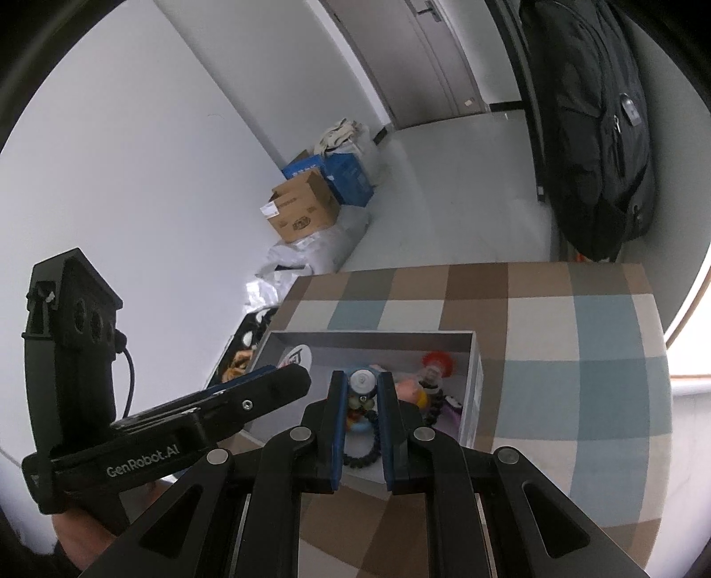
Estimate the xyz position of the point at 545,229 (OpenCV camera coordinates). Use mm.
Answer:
(613, -268, 746)

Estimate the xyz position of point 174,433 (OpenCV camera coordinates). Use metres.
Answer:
(-0.063, 0.041, 0.069)

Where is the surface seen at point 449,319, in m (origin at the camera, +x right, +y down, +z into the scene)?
(0.079, 0.009, 0.241)

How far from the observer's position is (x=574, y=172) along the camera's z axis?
0.257 meters

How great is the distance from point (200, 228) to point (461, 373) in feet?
3.467

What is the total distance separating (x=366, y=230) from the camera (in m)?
1.185

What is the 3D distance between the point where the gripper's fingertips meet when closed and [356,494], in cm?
11.4

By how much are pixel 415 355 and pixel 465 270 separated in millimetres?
121

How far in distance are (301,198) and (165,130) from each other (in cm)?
65.7

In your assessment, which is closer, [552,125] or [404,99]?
[552,125]

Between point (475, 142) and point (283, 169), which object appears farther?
point (475, 142)

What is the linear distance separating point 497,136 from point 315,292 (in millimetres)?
1668

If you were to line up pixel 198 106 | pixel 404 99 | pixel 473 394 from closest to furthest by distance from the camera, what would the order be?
pixel 473 394 → pixel 198 106 → pixel 404 99

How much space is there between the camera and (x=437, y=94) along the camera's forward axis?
165.4 cm

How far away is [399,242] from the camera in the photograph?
1041mm

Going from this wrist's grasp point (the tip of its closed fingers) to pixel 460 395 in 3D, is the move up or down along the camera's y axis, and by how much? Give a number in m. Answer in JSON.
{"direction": "down", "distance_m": 0.023}

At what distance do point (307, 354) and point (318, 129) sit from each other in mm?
1694

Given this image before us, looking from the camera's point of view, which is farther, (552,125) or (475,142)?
(475,142)

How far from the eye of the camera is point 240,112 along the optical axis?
3.153 ft

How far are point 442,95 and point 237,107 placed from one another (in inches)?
63.70

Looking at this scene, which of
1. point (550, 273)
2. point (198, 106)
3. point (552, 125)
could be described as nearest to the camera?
point (550, 273)

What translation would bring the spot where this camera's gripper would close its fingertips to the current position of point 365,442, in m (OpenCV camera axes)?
(0.002, 0.067, 0.068)

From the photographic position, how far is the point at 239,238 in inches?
40.99

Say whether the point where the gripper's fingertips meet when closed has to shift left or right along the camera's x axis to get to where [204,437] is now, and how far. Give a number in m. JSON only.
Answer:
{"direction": "left", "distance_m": 0.056}

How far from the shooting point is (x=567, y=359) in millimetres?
163

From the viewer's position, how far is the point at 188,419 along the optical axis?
0.075m

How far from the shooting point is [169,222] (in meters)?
0.782
